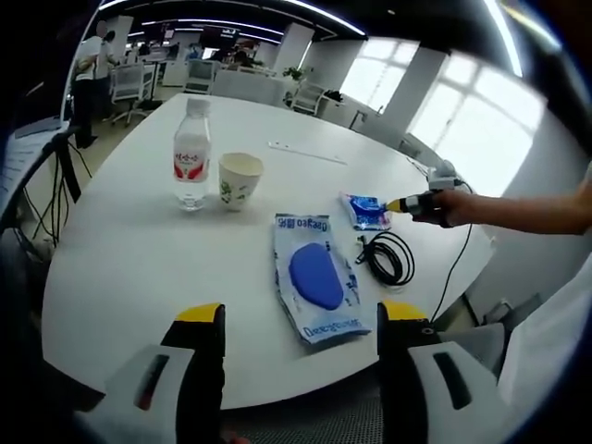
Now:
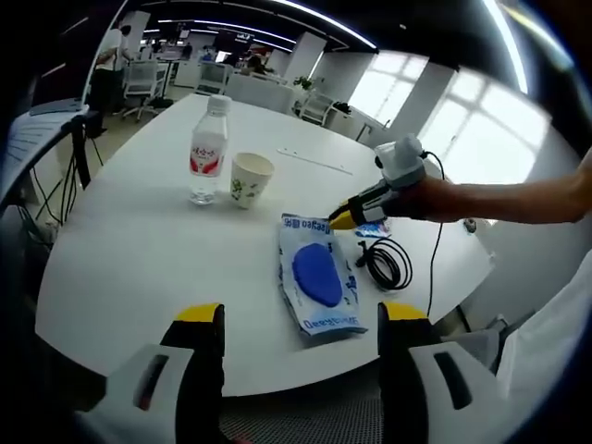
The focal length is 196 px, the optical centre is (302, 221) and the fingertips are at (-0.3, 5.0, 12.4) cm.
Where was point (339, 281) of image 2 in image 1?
[339, 282]
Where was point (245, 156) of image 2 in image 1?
[232, 157]
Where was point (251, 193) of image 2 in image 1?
[241, 195]
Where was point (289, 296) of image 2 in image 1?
[287, 303]
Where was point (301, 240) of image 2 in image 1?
[297, 240]
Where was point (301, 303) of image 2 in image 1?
[299, 310]
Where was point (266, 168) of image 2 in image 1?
[255, 168]
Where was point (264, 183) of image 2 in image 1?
[253, 184]
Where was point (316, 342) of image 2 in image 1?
[318, 348]
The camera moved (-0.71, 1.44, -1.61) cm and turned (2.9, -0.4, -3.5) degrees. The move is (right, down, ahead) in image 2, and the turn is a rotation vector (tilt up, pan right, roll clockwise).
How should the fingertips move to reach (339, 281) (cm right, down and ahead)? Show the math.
In image 1: (339, 282)
Lens distortion: small
Without the rotation = (339, 282) rotated by (-2.9, 0.4, 3.5) degrees = (337, 295)
Shift in y = 295 - 281 = 14 px
Pixels from centre = 295 - 221 = 74 px
Depth = (focal length × move down - pixels from centre × move ahead) / shift = (196 × 1.44 - 74 × (-1.61)) / 14 = (282.24 - (-119.14)) / 14 = 401.38 / 14 = 28.7 cm
Right of the camera ≈ 5.7 cm
Down from the camera ≈ 9.3 cm
From the fingertips = (right, down, depth) - fingertips = (5.7, 9.3, 28.7) - (-0.3, 5.0, 12.4) = (6.0, 4.3, 16.3) cm
Between the fingers? no
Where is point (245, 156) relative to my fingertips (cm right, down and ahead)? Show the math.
In image 1: (232, 157)
Lens distortion: small
Without the rotation = (232, 157) rotated by (-2.9, 0.4, 3.5) degrees = (238, 164)
Shift in y = 164 - 156 = 8 px, too small to triangulate
Estimated depth ≈ 31.3 cm
Right of the camera ≈ -9.7 cm
Down from the camera ≈ -11.0 cm
From the fingertips = (right, down, depth) - fingertips = (-9.7, -11.0, 31.3) - (-0.3, 5.0, 12.4) = (-9.4, -16.0, 18.9) cm
Between the fingers? no
